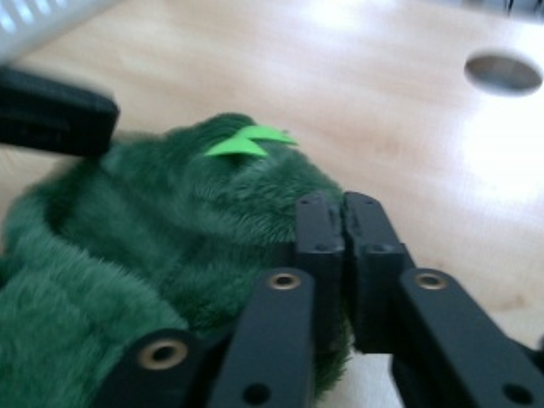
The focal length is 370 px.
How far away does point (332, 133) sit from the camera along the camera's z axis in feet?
0.697

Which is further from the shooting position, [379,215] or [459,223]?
[459,223]

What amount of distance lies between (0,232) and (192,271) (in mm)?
130

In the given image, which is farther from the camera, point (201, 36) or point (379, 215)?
point (201, 36)

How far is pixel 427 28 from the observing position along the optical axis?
27.6 centimetres

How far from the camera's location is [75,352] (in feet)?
0.340

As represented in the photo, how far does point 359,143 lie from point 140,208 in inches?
4.77

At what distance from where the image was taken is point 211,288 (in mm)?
105

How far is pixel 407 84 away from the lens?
0.235 metres

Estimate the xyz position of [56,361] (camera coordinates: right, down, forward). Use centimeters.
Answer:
(-6.3, 4.6, 11.4)

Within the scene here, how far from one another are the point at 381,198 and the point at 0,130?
0.516ft

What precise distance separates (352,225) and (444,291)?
28 millimetres

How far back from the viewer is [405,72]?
0.243 m

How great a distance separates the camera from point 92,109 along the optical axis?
0.142m

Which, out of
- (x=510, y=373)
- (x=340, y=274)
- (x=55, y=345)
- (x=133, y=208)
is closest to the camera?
(x=510, y=373)

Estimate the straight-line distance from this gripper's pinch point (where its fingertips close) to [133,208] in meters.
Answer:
0.082

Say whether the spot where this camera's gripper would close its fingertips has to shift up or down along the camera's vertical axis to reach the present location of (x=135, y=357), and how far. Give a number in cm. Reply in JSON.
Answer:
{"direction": "down", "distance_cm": 1.7}

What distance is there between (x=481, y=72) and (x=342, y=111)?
105mm

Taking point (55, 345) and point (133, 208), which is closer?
point (55, 345)

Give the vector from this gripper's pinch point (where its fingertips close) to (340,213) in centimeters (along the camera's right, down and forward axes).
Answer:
(-0.1, -0.4, -1.5)

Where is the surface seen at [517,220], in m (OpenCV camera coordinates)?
(0.117, 0.008, 0.165)

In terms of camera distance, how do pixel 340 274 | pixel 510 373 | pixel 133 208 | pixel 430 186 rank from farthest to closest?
pixel 430 186
pixel 133 208
pixel 340 274
pixel 510 373

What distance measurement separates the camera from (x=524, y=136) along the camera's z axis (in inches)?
7.75

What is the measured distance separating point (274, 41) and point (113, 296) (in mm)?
228

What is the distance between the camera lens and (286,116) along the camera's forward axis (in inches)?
8.86

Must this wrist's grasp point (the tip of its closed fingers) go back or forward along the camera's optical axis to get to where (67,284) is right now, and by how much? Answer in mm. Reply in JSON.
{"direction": "forward", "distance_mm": 20}

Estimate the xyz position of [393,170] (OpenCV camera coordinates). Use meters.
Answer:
(0.065, -0.018, 0.191)
